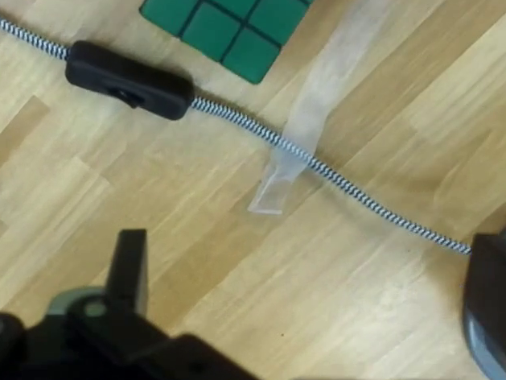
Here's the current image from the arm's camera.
- The black inline switch seen at (154, 90) — real length? [cm]
- approximately 5.8 cm
